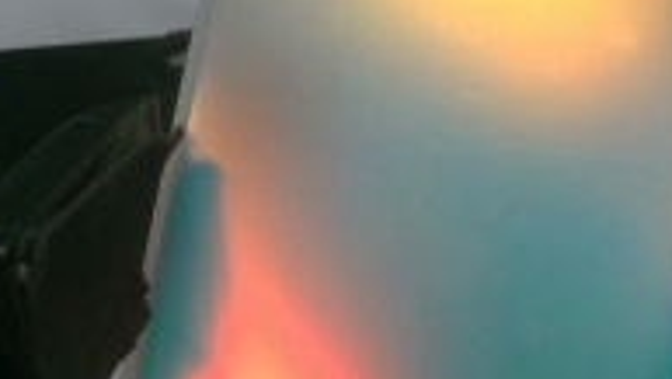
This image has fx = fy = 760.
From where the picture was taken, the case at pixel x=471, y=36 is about 9.3 centimetres away.
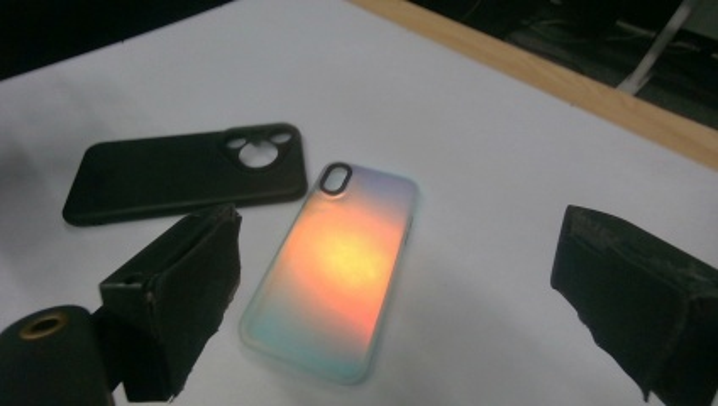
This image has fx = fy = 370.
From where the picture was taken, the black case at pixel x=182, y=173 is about 26.6 centimetres away.
